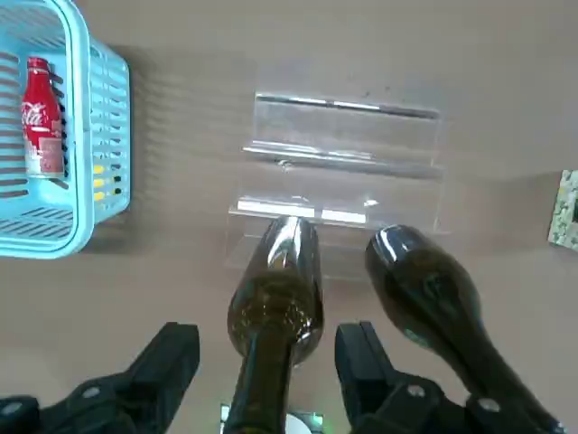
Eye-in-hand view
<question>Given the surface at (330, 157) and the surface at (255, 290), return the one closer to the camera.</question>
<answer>the surface at (255, 290)</answer>
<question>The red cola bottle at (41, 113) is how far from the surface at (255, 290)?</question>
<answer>514 mm</answer>
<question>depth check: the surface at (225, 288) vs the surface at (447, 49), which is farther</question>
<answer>the surface at (225, 288)</answer>
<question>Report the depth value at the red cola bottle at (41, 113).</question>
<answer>537 mm</answer>
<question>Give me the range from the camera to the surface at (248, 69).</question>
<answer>552 mm</answer>
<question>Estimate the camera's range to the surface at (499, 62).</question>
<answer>533 mm</answer>
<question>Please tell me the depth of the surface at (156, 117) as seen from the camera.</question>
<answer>574 mm</answer>
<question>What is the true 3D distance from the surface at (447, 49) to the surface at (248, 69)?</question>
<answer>309 mm</answer>
